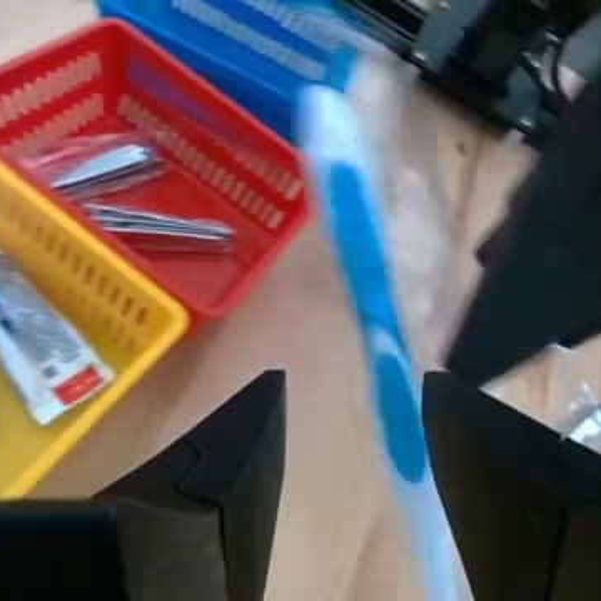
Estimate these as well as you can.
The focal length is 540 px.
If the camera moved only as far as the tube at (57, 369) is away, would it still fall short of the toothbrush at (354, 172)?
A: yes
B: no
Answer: B: no
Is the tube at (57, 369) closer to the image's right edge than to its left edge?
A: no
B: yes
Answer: A: no
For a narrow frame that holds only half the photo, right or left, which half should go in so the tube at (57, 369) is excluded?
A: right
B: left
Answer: A: right
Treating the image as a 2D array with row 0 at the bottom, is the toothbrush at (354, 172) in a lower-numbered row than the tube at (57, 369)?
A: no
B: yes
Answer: A: no
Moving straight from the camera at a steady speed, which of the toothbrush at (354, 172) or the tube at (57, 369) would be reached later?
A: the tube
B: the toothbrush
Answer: A: the tube
